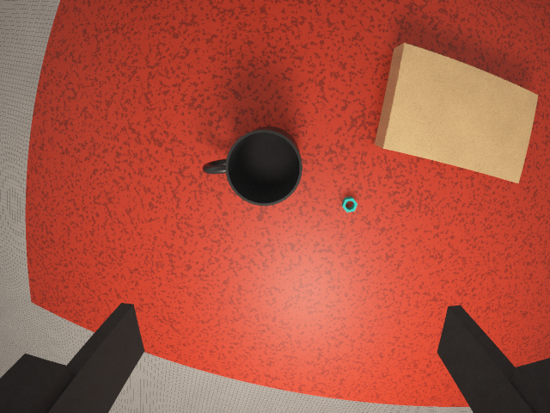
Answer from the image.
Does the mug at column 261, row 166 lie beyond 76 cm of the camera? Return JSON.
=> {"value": false}
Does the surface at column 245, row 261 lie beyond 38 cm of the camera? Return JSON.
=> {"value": true}
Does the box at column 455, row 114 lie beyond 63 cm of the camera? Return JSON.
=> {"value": false}
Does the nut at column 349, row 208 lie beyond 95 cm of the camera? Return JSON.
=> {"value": false}
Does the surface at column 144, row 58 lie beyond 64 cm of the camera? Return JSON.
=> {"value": false}
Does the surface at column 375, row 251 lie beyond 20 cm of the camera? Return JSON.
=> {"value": true}
